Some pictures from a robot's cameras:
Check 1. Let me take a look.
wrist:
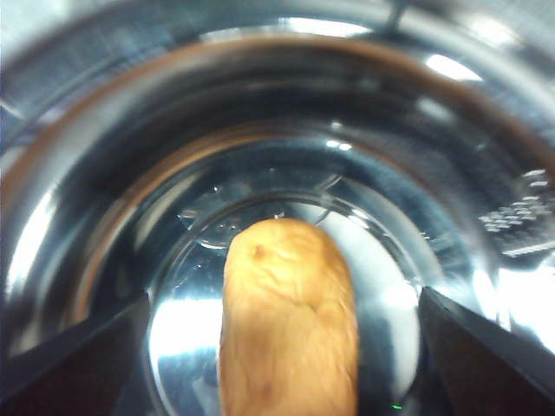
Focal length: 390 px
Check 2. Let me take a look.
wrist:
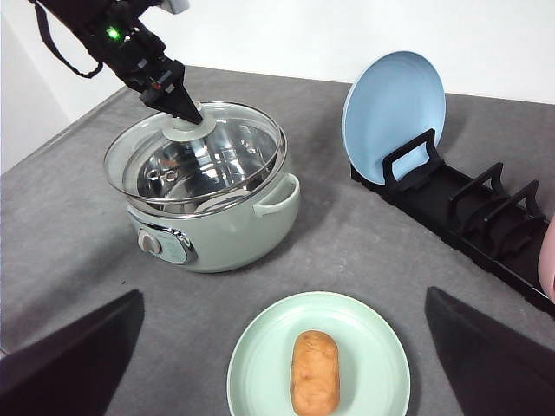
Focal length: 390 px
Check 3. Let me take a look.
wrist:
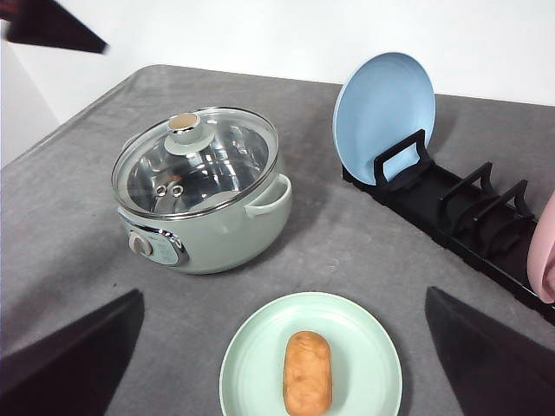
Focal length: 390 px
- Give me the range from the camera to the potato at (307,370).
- Somewhere near 0.41 metres.
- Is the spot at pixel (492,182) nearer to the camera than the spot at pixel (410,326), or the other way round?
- The spot at pixel (410,326) sits closer.
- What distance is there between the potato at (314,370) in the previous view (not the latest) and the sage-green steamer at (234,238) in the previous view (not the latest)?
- That's roughly 0.19 metres.
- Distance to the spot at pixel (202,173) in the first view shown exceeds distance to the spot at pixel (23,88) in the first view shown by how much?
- My estimate is 0.06 metres.
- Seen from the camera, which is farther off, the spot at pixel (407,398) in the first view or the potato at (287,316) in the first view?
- the spot at pixel (407,398) in the first view
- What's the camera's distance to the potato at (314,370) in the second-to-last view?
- Roughly 0.41 metres from the viewpoint.
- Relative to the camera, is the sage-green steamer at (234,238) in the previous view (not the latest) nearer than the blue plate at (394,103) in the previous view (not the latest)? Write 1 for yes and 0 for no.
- 1
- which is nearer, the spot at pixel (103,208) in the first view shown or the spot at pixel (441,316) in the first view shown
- The spot at pixel (441,316) in the first view shown.
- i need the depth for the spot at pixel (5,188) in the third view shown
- Around 0.81 metres.
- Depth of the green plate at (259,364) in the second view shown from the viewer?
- I'd say 0.47 metres.
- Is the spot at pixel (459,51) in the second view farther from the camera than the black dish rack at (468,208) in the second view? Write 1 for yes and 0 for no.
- 1
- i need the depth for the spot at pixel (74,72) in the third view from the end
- The depth is 0.12 metres.
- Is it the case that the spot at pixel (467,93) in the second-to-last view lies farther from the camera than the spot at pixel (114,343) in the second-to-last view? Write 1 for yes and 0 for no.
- 1
